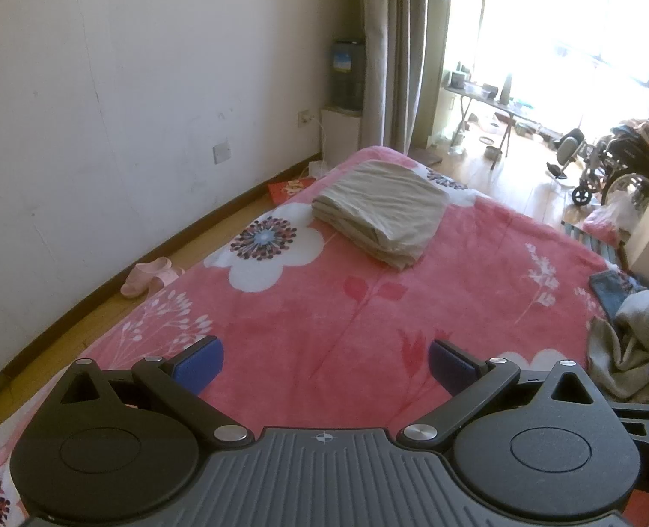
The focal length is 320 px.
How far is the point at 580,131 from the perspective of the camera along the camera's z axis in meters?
1.56

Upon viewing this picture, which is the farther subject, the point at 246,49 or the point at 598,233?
the point at 598,233

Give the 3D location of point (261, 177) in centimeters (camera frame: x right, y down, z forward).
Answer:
(-30.6, -41.8, 150.1)

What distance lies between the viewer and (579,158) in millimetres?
1723

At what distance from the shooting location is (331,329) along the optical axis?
0.47m

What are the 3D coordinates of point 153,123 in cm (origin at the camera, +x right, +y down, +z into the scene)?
(-60.3, -49.4, 93.6)

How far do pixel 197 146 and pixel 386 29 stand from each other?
992mm

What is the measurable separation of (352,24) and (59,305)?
1838mm

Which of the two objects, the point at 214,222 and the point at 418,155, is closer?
the point at 214,222

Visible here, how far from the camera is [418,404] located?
384mm

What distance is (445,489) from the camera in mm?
40

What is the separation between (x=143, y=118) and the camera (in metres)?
0.89

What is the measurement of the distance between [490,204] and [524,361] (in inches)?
16.77

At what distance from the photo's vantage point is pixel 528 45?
5.931 feet

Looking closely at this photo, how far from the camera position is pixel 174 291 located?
0.52 meters

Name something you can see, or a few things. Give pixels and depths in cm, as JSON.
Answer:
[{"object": "bed", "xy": [333, 321], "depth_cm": 47.5}]

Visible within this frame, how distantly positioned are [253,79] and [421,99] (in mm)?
1058

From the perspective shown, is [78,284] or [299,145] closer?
[78,284]
